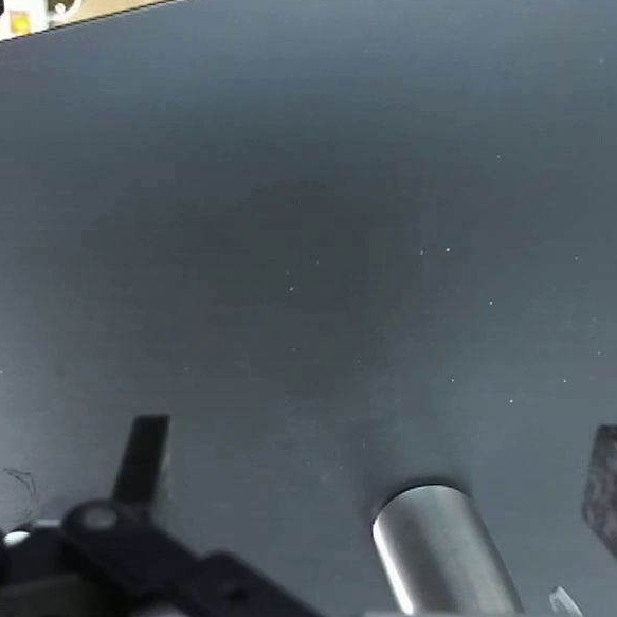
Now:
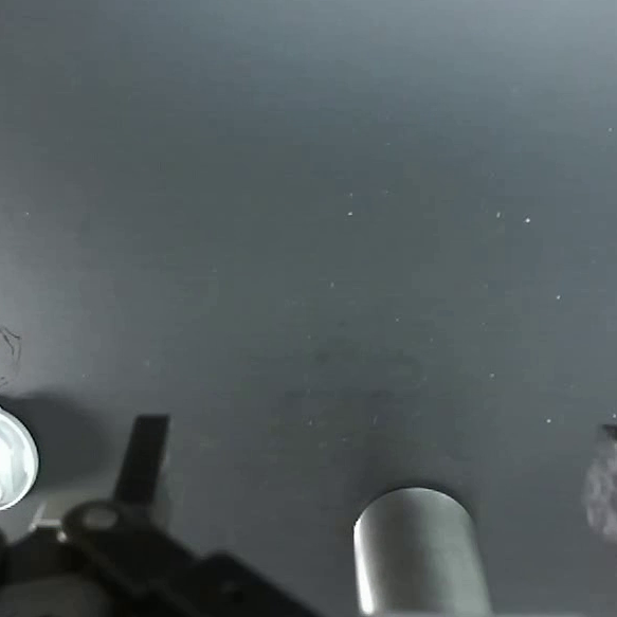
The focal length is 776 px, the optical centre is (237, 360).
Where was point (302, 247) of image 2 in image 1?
[258, 326]
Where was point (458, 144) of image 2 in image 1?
[370, 203]
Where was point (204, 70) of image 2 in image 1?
[123, 205]
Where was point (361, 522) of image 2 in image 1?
[378, 528]
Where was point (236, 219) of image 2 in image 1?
[192, 321]
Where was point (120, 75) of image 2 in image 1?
[46, 232]
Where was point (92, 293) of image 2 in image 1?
[83, 418]
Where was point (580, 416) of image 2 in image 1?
[537, 388]
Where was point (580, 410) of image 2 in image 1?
[536, 383]
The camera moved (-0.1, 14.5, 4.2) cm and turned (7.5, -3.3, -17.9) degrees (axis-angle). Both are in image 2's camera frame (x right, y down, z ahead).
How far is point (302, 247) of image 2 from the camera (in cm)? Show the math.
In image 1: (258, 326)
Lens distortion: small
Corrected for the turn = (258, 326) rotated by (-7.5, 3.3, 17.9) degrees = (296, 441)
Parallax in y = 441 − 247 = 194 px
Pixels from centre = 441 − 360 = 81 px
Depth = (focal length × move down − pixels from centre × move ahead) / parallax = (776 × 14.5 − 81 × 4.2) / 194 = (11252 − 340.2) / 194 = 10911.8 / 194 = 56.2 cm
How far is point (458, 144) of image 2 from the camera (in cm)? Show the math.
In image 1: (370, 203)
Lens distortion: small
Corrected for the turn = (370, 203) rotated by (-7.5, 3.3, 17.9) degrees = (440, 359)
Parallax in y = 359 − 144 = 215 px
Pixels from centre = 359 − 360 = -1 px
Depth = (focal length × move down − pixels from centre × move ahead) / parallax = (776 × 14.5 − (-1) × 4.2) / 215 = (11252 − (-4.2)) / 215 = 11256.2 / 215 = 52.4 cm
